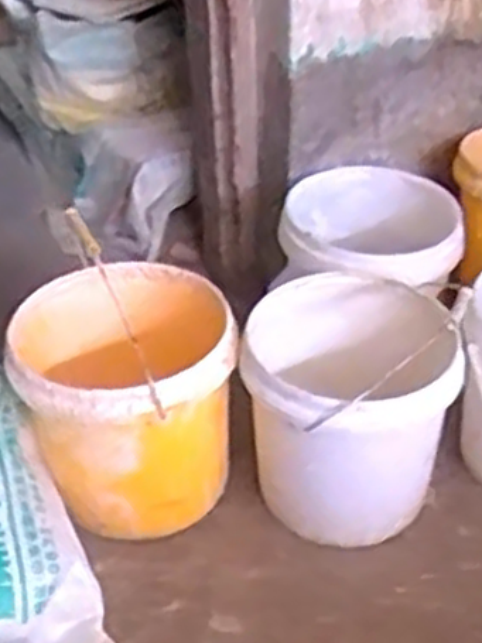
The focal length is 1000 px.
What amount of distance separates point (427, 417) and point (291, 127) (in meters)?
0.577

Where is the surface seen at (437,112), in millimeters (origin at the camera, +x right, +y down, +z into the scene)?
(330, -349, 1673)

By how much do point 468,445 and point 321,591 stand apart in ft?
0.925

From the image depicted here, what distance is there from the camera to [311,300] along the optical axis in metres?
1.323

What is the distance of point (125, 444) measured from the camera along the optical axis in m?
1.173

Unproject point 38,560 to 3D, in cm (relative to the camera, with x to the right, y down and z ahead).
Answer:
(-22.4, 26.8, 112.5)

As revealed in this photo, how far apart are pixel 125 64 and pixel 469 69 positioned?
2.019 ft

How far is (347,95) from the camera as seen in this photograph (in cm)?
156.5

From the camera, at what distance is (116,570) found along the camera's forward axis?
123.8cm

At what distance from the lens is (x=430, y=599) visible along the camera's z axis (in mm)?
1213

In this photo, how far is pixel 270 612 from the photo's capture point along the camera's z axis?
3.959 feet

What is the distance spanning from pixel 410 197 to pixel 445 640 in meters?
0.683

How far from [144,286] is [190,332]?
96mm

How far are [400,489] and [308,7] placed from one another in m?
0.705

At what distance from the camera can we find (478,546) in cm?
127.5

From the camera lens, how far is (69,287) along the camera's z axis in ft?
4.392

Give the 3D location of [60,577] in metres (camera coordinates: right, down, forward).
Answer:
(-0.203, 0.289, 1.131)

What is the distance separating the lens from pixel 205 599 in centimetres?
122.3
